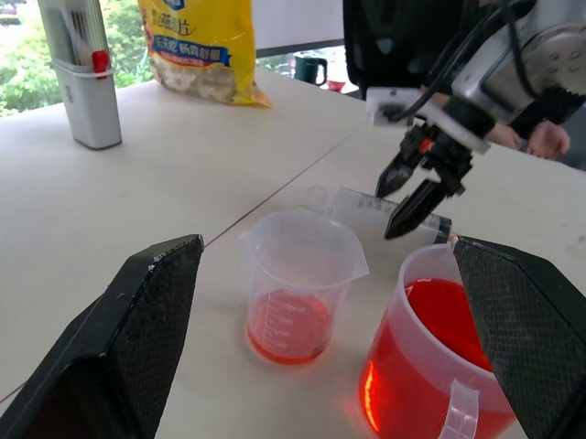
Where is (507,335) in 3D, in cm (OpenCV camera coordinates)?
(4.6, 2.4, 7.6)

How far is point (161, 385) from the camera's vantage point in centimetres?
7.3

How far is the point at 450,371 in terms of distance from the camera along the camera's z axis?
15.7 cm

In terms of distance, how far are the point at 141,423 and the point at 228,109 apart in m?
0.594

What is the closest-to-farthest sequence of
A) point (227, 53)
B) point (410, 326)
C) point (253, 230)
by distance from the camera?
point (410, 326)
point (253, 230)
point (227, 53)

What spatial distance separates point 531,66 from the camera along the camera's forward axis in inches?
10.12

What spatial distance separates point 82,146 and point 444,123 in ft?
1.373

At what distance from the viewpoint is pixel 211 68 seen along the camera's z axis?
573 millimetres

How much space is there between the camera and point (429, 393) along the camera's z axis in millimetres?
171

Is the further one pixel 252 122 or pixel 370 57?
pixel 370 57

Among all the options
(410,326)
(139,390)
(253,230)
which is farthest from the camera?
(253,230)

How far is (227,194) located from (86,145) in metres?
0.198

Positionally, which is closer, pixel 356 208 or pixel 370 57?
pixel 356 208

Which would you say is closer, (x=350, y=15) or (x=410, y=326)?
(x=410, y=326)

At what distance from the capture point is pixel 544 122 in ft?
3.086

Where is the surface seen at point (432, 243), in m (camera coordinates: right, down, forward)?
(0.141, 0.023, 0.360)

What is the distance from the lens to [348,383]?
0.250m

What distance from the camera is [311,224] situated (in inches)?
9.96

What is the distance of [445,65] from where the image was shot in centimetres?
28.7

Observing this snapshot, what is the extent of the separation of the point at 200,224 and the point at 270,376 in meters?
0.173

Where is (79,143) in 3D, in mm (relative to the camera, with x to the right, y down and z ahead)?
(-269, -99, 457)

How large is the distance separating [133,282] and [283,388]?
203 mm

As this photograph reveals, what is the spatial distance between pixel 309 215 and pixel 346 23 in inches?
39.28
